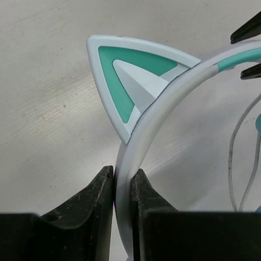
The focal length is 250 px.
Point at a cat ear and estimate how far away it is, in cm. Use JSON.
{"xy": [124, 77], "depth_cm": 11.5}
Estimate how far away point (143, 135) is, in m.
0.121
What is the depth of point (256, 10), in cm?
33.9
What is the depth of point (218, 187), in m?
0.318
